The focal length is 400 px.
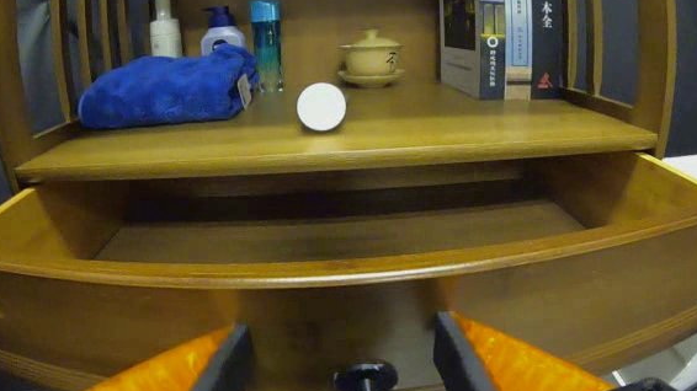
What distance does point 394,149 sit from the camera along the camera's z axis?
0.260m

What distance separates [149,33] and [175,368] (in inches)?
21.35

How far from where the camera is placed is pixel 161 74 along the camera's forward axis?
362 mm

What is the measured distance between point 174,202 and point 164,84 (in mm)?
187

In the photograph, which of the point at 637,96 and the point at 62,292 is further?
the point at 637,96

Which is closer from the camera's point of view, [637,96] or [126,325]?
[126,325]

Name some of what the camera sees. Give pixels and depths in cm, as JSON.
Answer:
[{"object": "books", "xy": [493, 11], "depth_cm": 36.8}, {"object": "countertop", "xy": [400, 134], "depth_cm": 29.1}, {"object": "drawer", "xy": [339, 287], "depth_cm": 13.6}]

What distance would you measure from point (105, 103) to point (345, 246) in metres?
0.285

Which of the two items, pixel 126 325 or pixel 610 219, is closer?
pixel 126 325

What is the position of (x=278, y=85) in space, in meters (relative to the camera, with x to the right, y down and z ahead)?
(-0.096, -0.174, 0.534)

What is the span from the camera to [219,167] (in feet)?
0.834

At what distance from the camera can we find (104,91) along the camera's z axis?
0.340 meters

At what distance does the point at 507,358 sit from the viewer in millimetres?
110

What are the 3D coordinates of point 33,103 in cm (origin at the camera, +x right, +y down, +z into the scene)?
(-87.2, -27.3, 83.8)

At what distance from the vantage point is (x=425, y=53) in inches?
22.49

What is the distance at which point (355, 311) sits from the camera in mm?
141

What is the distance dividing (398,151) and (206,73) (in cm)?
21.9

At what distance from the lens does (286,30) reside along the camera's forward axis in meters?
0.538
